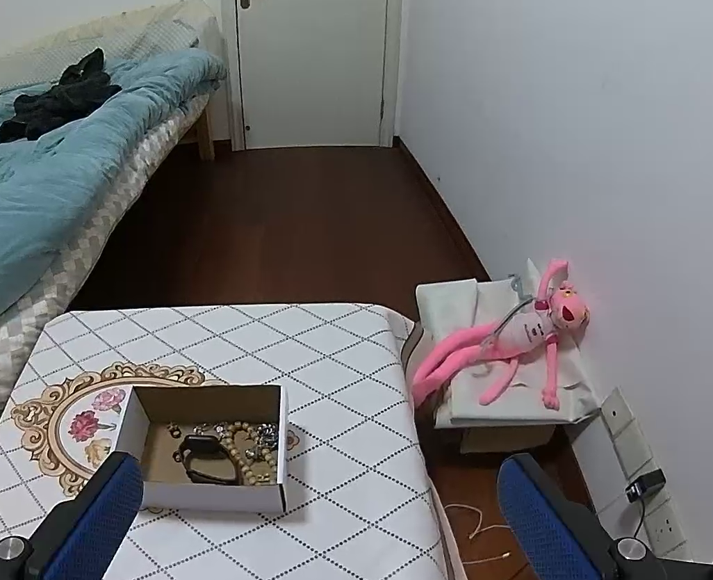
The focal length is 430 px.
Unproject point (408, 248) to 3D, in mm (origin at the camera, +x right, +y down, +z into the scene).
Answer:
(197, -158, 1616)

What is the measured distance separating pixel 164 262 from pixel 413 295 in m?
0.898

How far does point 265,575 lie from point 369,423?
216mm

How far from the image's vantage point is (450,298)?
1.054 metres

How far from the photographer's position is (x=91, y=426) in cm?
44.6

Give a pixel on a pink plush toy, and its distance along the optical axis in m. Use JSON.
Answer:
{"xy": [518, 341], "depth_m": 0.898}

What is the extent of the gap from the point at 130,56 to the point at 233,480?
84.01 inches

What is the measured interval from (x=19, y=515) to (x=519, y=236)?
1.236 metres

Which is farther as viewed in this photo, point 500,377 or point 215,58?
point 215,58

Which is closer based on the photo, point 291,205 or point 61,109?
point 61,109

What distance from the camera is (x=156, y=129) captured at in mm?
1301

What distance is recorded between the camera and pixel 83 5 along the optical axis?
1.568 meters

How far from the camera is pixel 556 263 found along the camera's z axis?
0.911m

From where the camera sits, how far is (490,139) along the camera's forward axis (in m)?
1.252

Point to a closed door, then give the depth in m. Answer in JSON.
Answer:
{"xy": [313, 1], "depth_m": 1.856}

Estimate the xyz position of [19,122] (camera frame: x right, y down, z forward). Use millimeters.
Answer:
(-1251, -689, 1163)

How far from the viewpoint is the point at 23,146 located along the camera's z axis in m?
1.102

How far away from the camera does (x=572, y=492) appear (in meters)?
0.820
